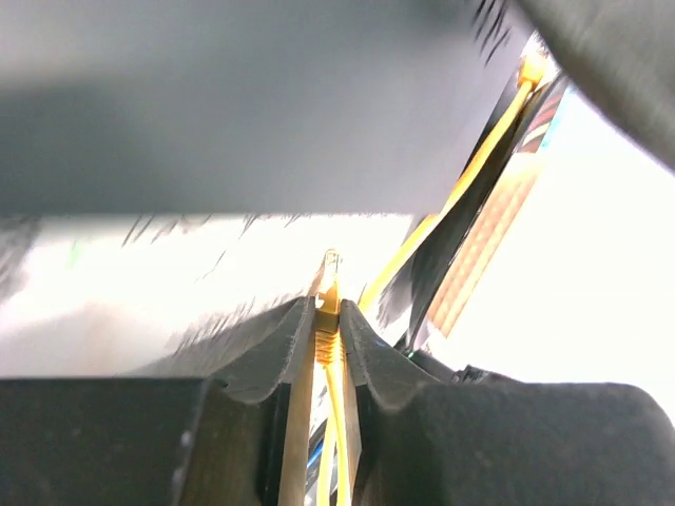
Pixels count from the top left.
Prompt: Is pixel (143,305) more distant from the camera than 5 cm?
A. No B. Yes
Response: B

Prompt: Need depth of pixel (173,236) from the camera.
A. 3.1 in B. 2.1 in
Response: A

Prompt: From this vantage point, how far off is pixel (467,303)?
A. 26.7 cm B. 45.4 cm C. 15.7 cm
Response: A

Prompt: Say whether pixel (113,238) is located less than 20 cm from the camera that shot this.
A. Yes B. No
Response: A

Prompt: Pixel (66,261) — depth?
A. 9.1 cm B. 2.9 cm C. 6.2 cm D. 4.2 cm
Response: C

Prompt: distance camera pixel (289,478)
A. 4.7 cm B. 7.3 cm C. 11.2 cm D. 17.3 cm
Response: B

